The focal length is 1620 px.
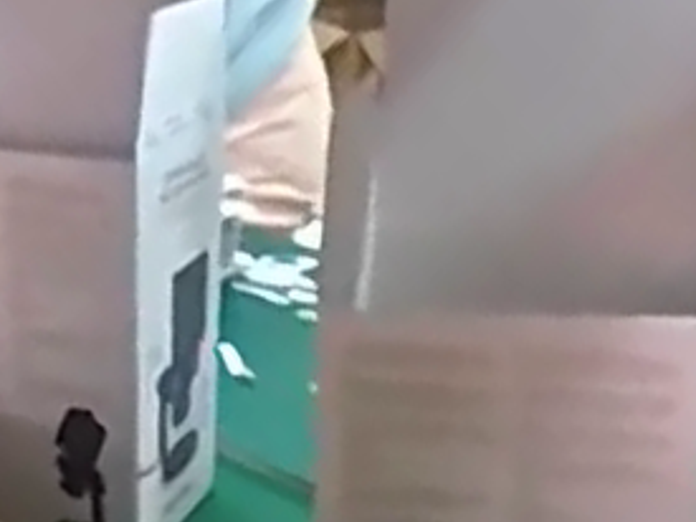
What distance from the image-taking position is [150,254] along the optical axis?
0.827 m

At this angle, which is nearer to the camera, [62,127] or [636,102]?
[636,102]

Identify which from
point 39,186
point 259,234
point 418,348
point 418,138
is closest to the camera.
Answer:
point 418,348

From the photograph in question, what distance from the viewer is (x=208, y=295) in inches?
36.01

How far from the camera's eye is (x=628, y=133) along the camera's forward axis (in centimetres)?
68.2

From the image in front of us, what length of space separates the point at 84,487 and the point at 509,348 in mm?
329

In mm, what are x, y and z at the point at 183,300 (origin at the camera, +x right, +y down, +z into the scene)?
(-90, 21, 885)

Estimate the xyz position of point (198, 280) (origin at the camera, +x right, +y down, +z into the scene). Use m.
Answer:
(-0.083, 0.011, 0.901)

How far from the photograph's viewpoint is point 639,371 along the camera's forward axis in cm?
61.3

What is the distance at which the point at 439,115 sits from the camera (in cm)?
66.9

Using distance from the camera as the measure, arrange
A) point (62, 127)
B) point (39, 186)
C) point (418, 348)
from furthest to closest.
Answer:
point (62, 127)
point (39, 186)
point (418, 348)

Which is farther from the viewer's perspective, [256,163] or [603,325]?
[256,163]

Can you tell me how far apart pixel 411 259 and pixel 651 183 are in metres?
0.104

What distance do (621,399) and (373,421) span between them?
3.66 inches

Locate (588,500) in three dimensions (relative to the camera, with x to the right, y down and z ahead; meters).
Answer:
(0.092, 0.092, 0.630)

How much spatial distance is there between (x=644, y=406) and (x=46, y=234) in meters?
0.339

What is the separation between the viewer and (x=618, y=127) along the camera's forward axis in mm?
681

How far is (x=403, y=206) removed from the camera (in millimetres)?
679

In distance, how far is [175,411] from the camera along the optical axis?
0.878 meters

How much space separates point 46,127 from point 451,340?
411 mm

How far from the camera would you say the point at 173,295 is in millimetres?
870

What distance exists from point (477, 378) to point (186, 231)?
0.312 m

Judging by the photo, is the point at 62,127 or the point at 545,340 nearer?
the point at 545,340
